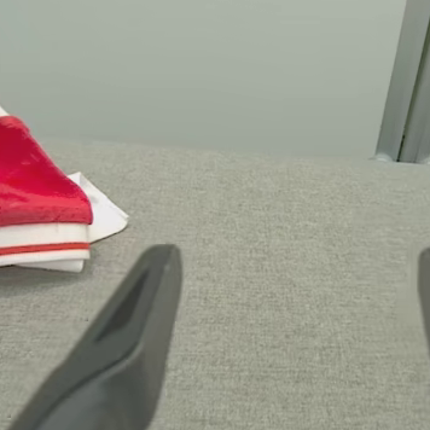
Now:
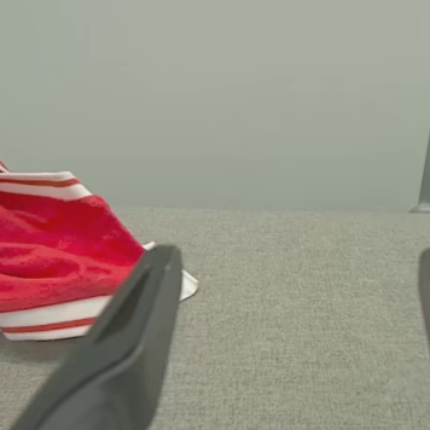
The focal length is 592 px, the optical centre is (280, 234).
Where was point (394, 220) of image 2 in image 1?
[344, 165]
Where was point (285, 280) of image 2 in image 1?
[223, 220]
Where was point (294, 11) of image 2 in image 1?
out of view
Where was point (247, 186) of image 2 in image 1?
[199, 127]
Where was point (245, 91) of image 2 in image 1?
[201, 25]
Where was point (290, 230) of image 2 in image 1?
[234, 169]
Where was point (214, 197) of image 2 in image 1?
[165, 137]
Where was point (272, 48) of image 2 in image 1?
out of view
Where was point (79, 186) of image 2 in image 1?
out of view
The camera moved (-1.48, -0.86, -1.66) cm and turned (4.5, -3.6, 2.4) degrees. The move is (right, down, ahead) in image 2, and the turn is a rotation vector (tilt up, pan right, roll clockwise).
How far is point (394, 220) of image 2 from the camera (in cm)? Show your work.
In image 1: (344, 165)
Lens distortion: small
Without the rotation = (344, 165) rotated by (-4.5, 3.6, -2.4) degrees = (379, 208)
Shift in x = 379 - 394 = -15 px
Pixels from centre = 379 - 280 = 99 px
Depth = (focal length · move right - pixels from centre · move ahead) / shift = (592 · (-1.48) - 99 · (-1.66)) / (-15) = (-876.16 - (-164.34)) / (-15) = -711.82 / (-15) = 47.5 cm
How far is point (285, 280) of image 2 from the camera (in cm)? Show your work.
In image 1: (223, 220)
Lens distortion: small
Without the rotation = (223, 220) rotated by (-4.5, 3.6, -2.4) degrees = (261, 268)
Shift in x = 261 - 285 = -24 px
Pixels from centre = 261 - 280 = -19 px
Depth = (focal length · move right - pixels from centre · move ahead) / shift = (592 · (-1.48) - (-19) · (-1.66)) / (-24) = (-876.16 - 31.54) / (-24) = -907.7 / (-24) = 37.8 cm
